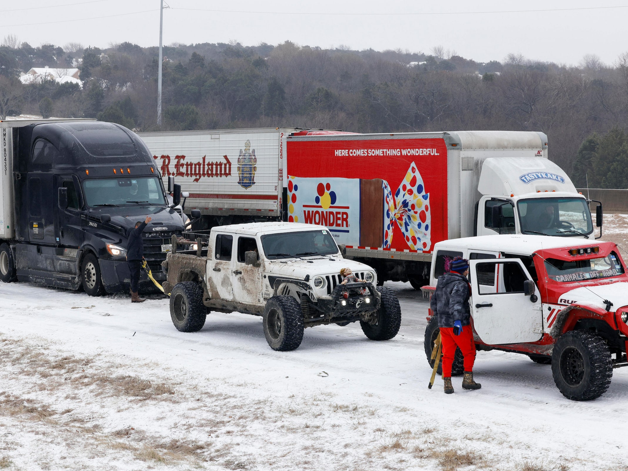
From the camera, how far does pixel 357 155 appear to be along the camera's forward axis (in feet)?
67.2

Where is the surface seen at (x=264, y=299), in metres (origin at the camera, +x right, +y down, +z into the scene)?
(-0.75, 0.98, 14.21)

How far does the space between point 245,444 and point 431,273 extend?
13.2 ft

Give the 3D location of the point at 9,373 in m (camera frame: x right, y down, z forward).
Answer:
(-4.32, 1.96, 13.11)

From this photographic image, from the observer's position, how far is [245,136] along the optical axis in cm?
2463

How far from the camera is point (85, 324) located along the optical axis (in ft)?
53.7

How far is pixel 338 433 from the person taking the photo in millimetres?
9531

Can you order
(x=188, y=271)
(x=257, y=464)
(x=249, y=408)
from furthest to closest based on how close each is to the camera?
1. (x=188, y=271)
2. (x=249, y=408)
3. (x=257, y=464)

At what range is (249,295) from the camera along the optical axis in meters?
14.4

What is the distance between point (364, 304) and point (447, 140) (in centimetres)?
598

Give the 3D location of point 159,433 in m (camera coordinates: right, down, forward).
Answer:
(-1.68, 2.15, 10.07)

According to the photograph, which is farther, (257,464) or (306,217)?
(306,217)

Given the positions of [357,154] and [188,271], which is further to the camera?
[357,154]

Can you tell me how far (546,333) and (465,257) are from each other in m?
1.51

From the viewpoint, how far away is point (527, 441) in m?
8.91

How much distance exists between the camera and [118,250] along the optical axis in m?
19.7

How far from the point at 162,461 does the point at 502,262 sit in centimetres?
464

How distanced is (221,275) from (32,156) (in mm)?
9227

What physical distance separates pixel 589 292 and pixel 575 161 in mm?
68976

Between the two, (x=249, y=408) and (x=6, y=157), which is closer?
(x=249, y=408)

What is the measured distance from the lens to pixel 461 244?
11902 mm

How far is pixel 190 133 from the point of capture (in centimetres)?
2675

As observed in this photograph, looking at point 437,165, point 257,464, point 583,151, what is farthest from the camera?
point 583,151
